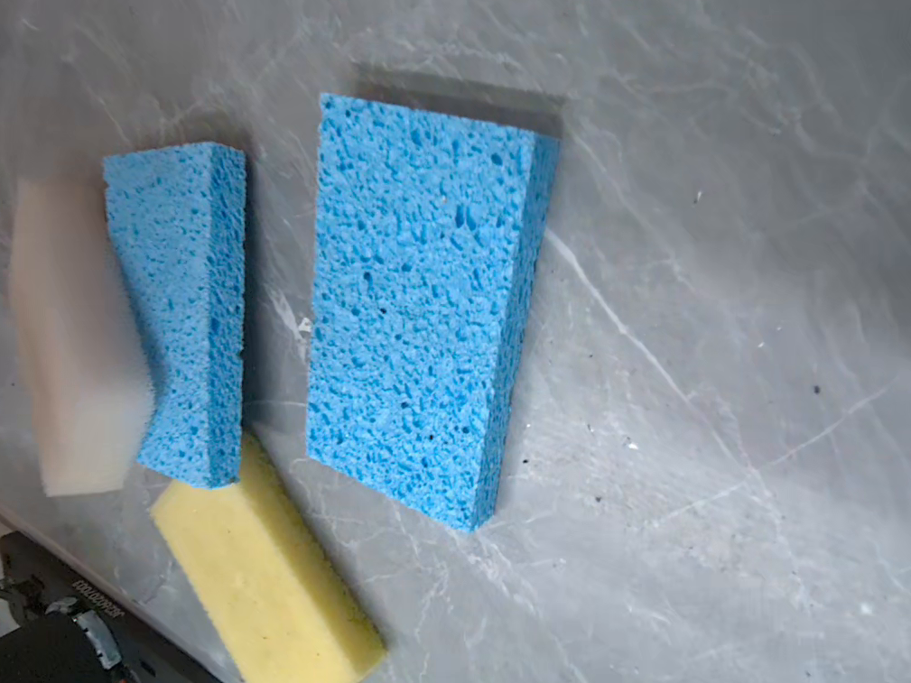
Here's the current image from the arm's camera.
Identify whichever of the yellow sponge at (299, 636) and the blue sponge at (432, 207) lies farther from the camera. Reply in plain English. When the yellow sponge at (299, 636) and the blue sponge at (432, 207) are compared by camera distance, the farther is the yellow sponge.
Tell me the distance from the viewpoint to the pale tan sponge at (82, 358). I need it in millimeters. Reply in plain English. The pale tan sponge at (82, 358) lies at roughly 225 mm from the camera.
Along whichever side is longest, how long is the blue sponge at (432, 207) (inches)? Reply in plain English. Judging from the image, the blue sponge at (432, 207) is about 4.7 in long.
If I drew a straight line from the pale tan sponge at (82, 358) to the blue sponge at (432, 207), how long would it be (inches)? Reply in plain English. Between the pale tan sponge at (82, 358) and the blue sponge at (432, 207), the distance is 5.8 in.
